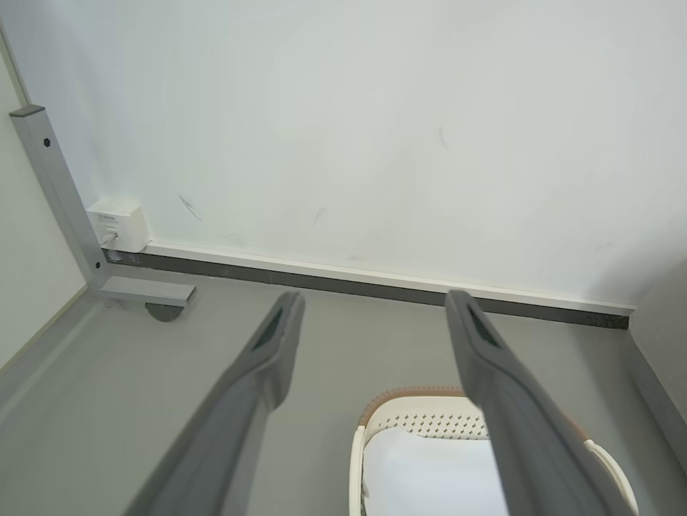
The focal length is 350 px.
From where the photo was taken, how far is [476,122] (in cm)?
56.4

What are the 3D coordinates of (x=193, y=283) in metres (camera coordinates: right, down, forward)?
(-0.334, 0.057, 0.800)

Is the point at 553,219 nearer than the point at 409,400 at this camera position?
No

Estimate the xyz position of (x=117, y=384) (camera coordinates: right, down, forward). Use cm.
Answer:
(-37.8, 21.3, 59.2)

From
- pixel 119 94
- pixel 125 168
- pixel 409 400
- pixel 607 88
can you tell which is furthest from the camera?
pixel 125 168

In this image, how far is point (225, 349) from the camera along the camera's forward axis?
66.1 centimetres

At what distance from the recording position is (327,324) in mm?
727

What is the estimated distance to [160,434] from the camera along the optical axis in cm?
52.8

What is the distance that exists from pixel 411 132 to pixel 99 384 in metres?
0.67

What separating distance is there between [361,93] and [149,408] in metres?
0.61

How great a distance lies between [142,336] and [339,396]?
393 millimetres

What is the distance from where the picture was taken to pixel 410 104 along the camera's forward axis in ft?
1.85

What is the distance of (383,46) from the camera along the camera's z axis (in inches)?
20.62

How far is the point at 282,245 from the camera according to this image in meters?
0.76

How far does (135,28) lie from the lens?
1.820 ft

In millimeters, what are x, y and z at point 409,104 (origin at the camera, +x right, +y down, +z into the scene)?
(108, -247, 564)

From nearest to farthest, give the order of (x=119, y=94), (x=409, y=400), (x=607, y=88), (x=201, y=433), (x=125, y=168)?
(x=201, y=433), (x=409, y=400), (x=607, y=88), (x=119, y=94), (x=125, y=168)

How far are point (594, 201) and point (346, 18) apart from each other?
0.53 metres

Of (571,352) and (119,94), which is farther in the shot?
(571,352)

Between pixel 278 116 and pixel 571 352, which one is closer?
pixel 278 116

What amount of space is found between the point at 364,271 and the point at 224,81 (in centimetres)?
43.7

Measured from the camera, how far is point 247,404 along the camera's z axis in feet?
0.23

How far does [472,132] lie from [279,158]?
1.111 feet
